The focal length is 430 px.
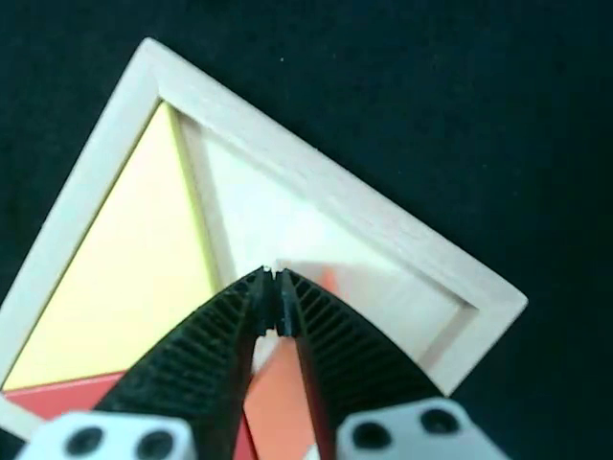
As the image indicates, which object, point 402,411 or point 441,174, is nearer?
point 402,411

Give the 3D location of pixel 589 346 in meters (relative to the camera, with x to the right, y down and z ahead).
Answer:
(0.090, 0.038, 0.136)

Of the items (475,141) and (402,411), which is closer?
(402,411)

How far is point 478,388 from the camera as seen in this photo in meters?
0.14

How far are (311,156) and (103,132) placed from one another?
5.5cm

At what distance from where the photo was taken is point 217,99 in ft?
0.37

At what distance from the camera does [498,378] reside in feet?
0.45

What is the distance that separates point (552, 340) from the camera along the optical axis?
13.5 cm

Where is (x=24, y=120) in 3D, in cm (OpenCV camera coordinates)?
(-7.3, -2.7, 11.6)

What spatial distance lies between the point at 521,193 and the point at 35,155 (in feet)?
0.44

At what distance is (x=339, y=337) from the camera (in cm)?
10.0

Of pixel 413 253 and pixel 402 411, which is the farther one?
pixel 413 253

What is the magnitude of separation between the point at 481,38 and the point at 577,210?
56 millimetres

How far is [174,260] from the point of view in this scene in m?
0.12

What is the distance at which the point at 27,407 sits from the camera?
0.13 metres

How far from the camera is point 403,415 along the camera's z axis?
77 millimetres

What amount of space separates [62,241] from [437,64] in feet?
0.37

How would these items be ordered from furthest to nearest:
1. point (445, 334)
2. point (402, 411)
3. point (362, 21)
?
point (445, 334) > point (362, 21) > point (402, 411)

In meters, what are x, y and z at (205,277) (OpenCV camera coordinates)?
(-0.027, 0.015, 0.124)

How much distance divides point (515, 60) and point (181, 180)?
0.09 metres

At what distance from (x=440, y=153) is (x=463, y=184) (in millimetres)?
11

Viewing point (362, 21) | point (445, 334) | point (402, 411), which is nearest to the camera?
point (402, 411)

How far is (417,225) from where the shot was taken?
0.395 ft
